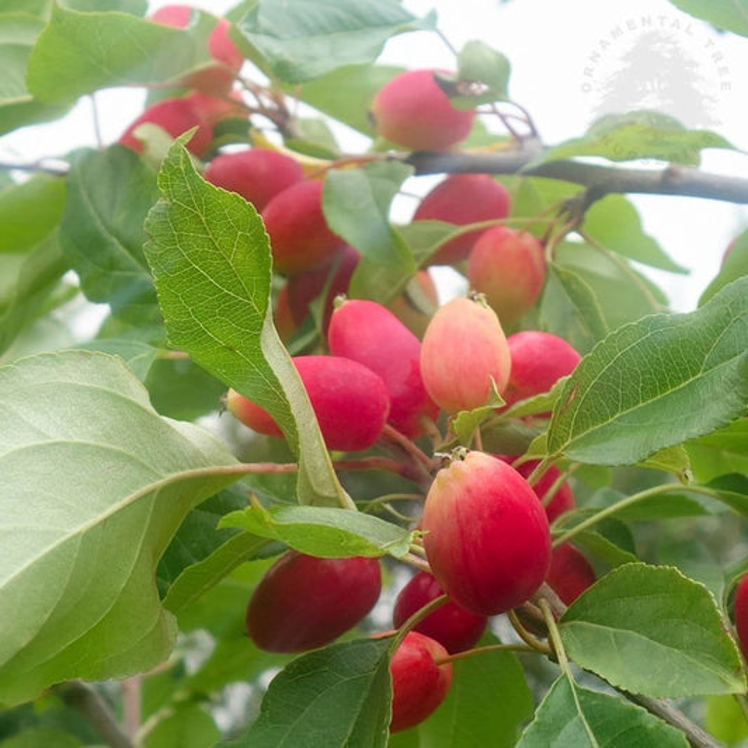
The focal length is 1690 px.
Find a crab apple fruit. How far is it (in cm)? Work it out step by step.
Location: (330, 402)
Edges: (226, 403), (389, 403)
Size in the image = 389 - 226 = 163 px
True size: about 3.7 cm
Depth = focal length * true size / size in the image = 1690 * 3.7 / 163 = 38.4 cm
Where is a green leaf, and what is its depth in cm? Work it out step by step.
Location: (232, 309)
Edges: (164, 160), (324, 503)
Size in the image = sqrt((324 - 164)^2 + (503 - 160)^2) = 378 px
True size: about 7.9 cm
Depth = focal length * true size / size in the image = 1690 * 7.9 / 378 = 35.3 cm
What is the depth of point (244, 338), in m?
0.36
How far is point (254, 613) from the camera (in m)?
0.43
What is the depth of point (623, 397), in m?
0.37
